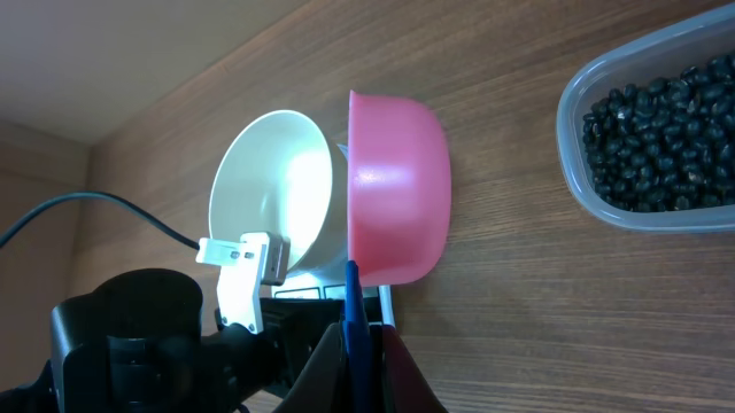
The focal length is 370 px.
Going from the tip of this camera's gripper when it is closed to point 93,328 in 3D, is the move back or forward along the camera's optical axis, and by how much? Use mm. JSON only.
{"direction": "forward", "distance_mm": 86}

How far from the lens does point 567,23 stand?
0.325 meters

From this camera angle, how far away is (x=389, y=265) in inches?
4.51

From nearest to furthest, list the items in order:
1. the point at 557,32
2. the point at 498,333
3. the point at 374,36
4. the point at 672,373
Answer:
1. the point at 672,373
2. the point at 498,333
3. the point at 557,32
4. the point at 374,36

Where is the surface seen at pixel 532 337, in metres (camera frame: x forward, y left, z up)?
(0.292, -0.133, -0.104)

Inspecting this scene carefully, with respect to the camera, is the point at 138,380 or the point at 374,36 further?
the point at 374,36

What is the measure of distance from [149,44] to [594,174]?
67.6cm

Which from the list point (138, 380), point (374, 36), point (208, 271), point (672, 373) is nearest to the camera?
point (138, 380)

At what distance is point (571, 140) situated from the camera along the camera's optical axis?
0.241 meters

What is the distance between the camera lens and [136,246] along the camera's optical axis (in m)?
0.696

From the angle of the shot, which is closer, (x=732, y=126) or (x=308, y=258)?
(x=732, y=126)

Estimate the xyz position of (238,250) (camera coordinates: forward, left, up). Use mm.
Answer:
(294, 99, -35)

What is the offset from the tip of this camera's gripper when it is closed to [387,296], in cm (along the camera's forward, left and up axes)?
(25.6, -2.3, -5.1)

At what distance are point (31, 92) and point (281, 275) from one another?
77.2 cm

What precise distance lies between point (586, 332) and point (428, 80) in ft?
0.900

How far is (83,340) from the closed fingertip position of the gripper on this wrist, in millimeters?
158

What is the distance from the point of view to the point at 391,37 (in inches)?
17.25

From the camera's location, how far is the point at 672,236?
255 millimetres

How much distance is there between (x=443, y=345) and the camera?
1.084ft

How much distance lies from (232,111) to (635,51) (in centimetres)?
53.3

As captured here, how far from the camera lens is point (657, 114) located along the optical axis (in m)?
0.232

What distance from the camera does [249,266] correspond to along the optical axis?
0.283 m

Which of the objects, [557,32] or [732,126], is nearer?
[732,126]

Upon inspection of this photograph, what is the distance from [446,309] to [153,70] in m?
0.668

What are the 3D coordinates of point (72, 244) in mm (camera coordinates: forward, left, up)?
(869, 686, -92)

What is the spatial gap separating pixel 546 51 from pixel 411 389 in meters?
0.353

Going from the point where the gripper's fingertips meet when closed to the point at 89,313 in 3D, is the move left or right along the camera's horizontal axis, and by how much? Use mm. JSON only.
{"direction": "left", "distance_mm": 140}
